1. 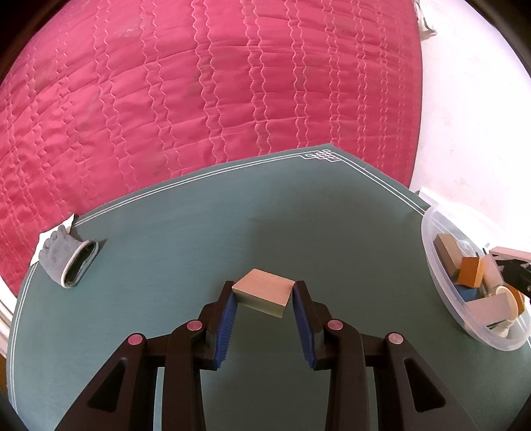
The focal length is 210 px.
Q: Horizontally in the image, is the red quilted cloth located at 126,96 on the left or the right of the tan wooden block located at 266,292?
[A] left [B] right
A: [A] left
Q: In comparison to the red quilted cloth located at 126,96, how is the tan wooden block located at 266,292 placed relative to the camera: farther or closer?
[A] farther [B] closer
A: [B] closer
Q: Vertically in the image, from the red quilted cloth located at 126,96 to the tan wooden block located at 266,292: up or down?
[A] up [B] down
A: [B] down
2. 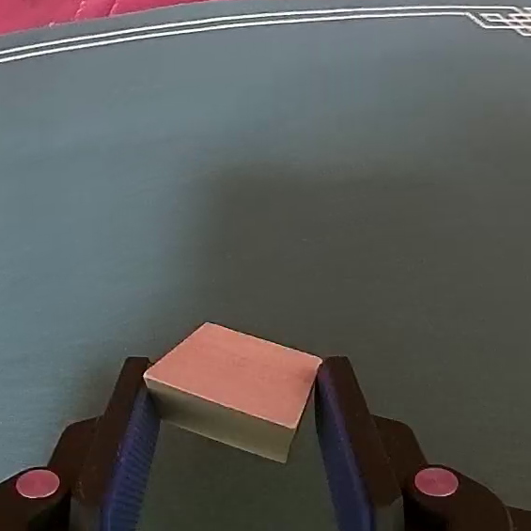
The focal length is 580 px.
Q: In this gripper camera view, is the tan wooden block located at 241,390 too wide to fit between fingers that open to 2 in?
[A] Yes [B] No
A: [B] No
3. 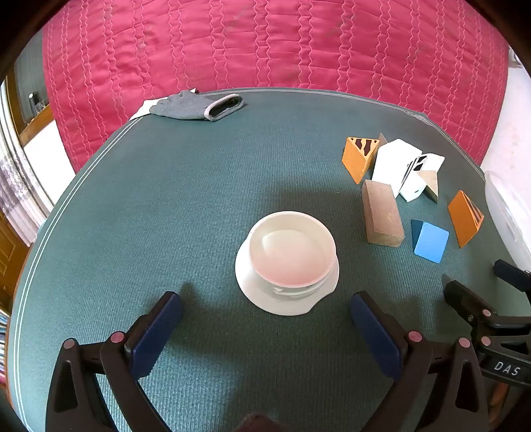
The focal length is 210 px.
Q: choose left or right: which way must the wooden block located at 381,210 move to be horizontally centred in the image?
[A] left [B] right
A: [A] left
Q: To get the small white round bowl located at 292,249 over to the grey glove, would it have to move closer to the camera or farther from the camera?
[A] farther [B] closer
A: [A] farther
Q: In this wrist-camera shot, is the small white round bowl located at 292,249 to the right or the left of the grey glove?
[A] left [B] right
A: [B] right
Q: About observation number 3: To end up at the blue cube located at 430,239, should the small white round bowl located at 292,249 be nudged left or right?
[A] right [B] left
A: [A] right
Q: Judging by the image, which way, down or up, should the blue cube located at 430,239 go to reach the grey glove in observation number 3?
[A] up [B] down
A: [A] up
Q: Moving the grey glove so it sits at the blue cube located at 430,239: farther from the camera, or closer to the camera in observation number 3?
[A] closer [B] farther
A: [A] closer
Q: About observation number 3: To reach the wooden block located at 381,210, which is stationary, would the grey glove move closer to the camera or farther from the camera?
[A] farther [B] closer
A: [B] closer
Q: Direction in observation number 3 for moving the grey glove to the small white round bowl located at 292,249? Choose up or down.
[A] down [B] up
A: [A] down
